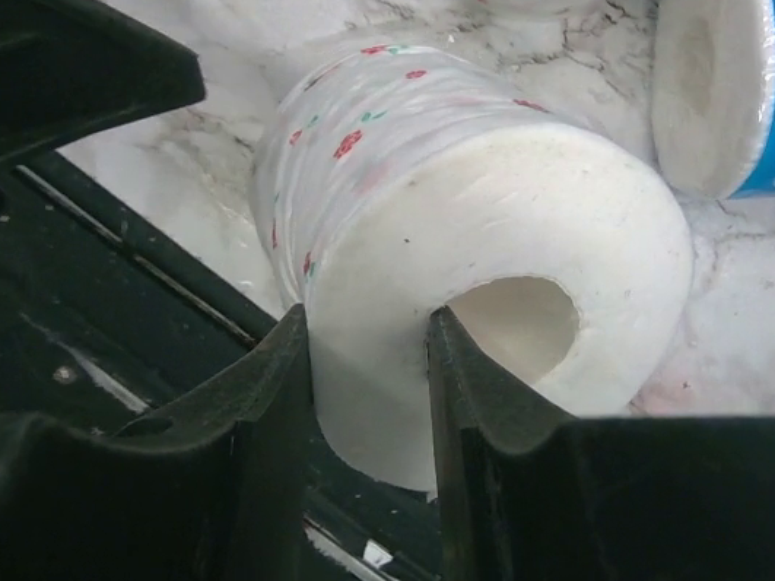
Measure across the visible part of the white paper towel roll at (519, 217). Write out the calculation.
Physical size ≈ 8.4 cm
Edges: (306, 307), (643, 165)
Size in pixels = √((643 − 306)² + (307 − 165)²) = 366 px
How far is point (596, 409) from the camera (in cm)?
15.3
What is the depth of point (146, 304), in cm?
32.1
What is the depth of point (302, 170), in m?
0.166
